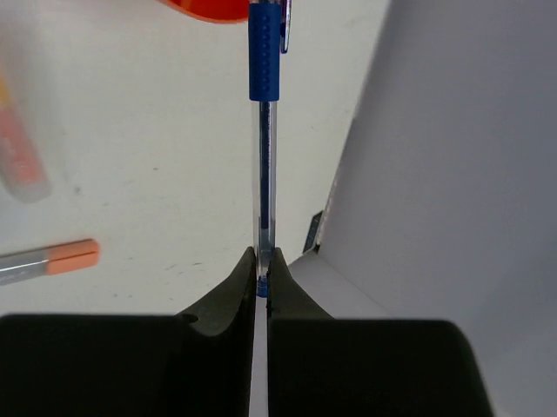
Which has the larger distance to the camera, the spot at (155, 302) or the spot at (440, 384)? -> the spot at (155, 302)
What margin of depth does the spot at (396, 256) have over the spot at (403, 126)? No need to be exact. -> about 108 mm
Calculate the distance from the spot at (396, 256) to the spot at (403, 126). No need to be exact. -> about 237 mm
how far away is the spot at (464, 120) from the camera in this shot
No need to be exact. -> about 444 mm
Which one's nearer, the spot at (238, 309) or the spot at (132, 111)? -> the spot at (238, 309)
How much distance lies between the spot at (440, 384) and the spot at (155, 302), point to point? No need to be exact. -> about 451 mm
Distance between the spot at (238, 309) and the spot at (464, 120) please
No need to be exact. -> about 467 mm
